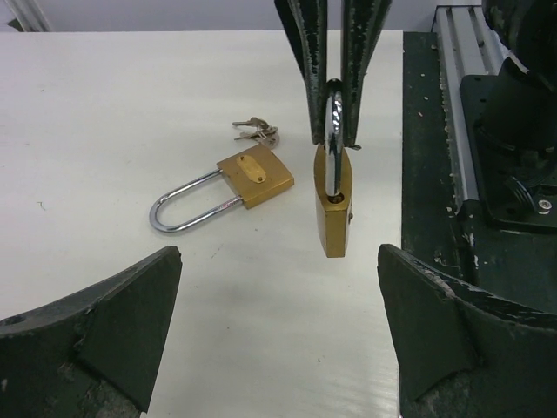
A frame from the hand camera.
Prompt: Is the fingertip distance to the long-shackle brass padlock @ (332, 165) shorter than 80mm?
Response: yes

